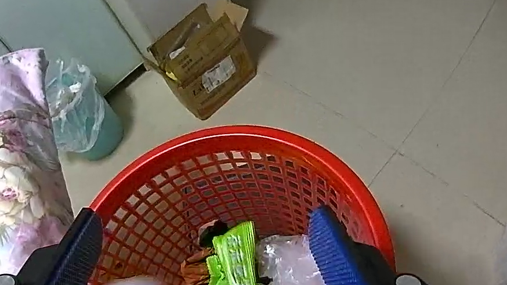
Any idea how wide the brown cardboard box at (x=203, y=61) is?
0.282 m.
how far away is the red plastic basket at (x=236, y=173) from the brown cardboard box at (x=203, y=61)
0.860 m.
Identify whichever of the red plastic basket and the brown cardboard box at (x=203, y=61) lies farther from the camera.
The brown cardboard box.
